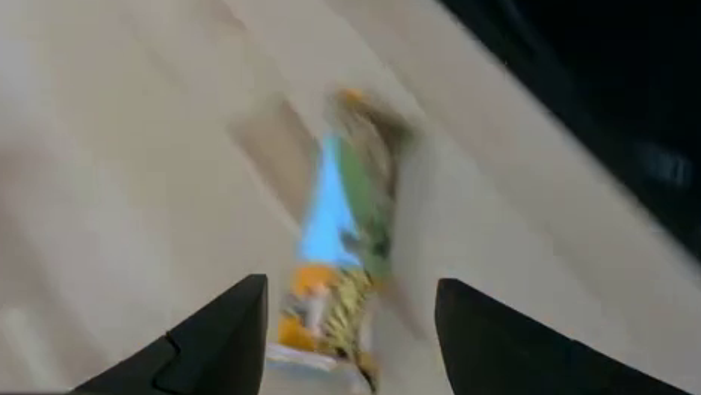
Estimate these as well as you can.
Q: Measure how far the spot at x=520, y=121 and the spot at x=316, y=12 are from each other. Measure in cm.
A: 11.8 cm.
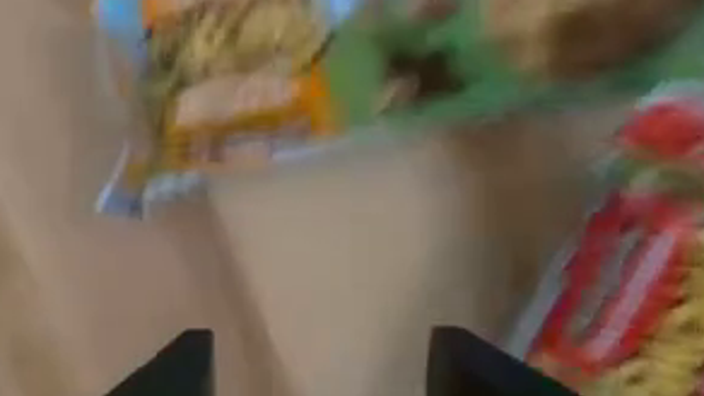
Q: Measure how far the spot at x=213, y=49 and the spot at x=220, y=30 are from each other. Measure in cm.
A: 0.3 cm.
